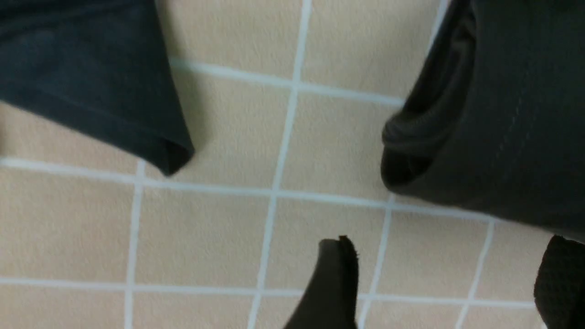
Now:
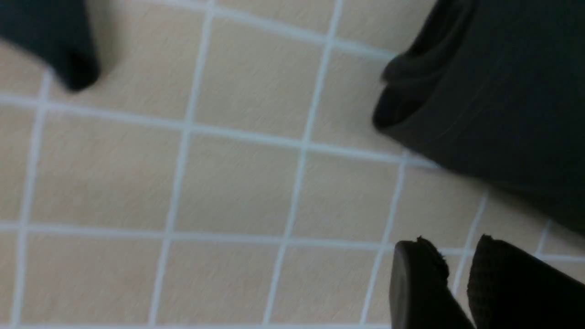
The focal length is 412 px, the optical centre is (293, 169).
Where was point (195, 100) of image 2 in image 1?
[283, 168]
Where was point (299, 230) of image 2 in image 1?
[381, 284]
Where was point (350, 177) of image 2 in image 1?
[437, 233]
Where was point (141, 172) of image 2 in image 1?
[231, 236]
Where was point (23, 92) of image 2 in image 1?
[125, 172]
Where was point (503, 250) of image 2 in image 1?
on the gripper
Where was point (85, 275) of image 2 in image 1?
[183, 326]
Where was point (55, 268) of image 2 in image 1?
[157, 321]
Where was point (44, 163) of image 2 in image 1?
[145, 233]
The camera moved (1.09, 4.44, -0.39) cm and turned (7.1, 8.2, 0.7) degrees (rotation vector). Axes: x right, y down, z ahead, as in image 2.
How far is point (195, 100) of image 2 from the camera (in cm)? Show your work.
Match in image 1: (283, 168)
Lens distortion: small
Without the rotation = (283, 168) rotated by (-7.1, -8.2, -0.7) degrees = (223, 220)
Parallax in y = 220 − 100 = 120 px
Pixels from centre = 220 − 169 = 51 px
Depth = (focal length × move down − pixels from centre × move ahead) ÷ parallax = (412 × 4.44 − 51 × (-0.39)) ÷ 120 = (1829.28 − (-19.89)) ÷ 120 = 1849.17 ÷ 120 = 15.4 cm
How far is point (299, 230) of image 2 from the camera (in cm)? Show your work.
Match in image 1: (381, 284)
Lens distortion: small
Without the rotation = (381, 284) rotated by (-7.1, -8.2, -0.7) degrees = (325, 338)
Parallax in y = 338 − 230 = 108 px
Pixels from centre = 338 − 169 = 169 px
Depth = (focal length × move down − pixels from centre × move ahead) ÷ parallax = (412 × 4.44 − 169 × (-0.39)) ÷ 108 = (1829.28 − (-65.91)) ÷ 108 = 1895.19 ÷ 108 = 17.5 cm
